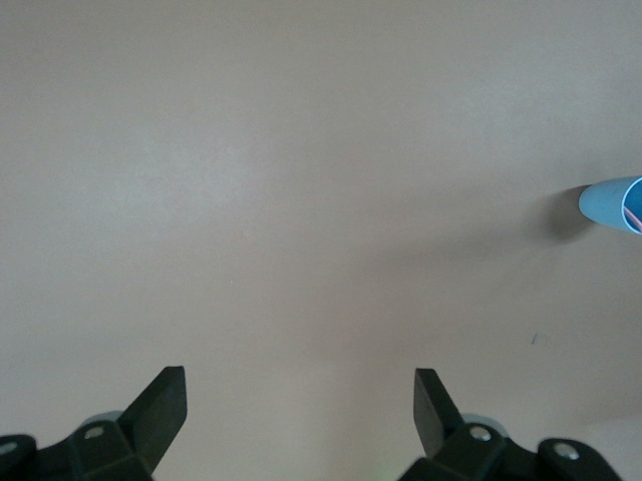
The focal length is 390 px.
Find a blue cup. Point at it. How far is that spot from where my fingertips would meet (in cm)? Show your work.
Where the fingertips would meet: pixel (299, 391), depth: about 16.4 cm
Blue cup: pixel (612, 202), depth: about 51.4 cm
Forward = object depth - fingertip depth = 51.4 - 16.4 = 35.0 cm
Right of the fingertips: about 39.5 cm
Down from the fingertips: about -11.8 cm
Straight-line distance = sqrt(forward^2 + right^2 + down^2) = sqrt(35.0^2 + 39.5^2 + (-11.8)^2) = 54.1 cm
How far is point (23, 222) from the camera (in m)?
0.595
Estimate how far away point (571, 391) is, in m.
0.647
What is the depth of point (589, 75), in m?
0.568
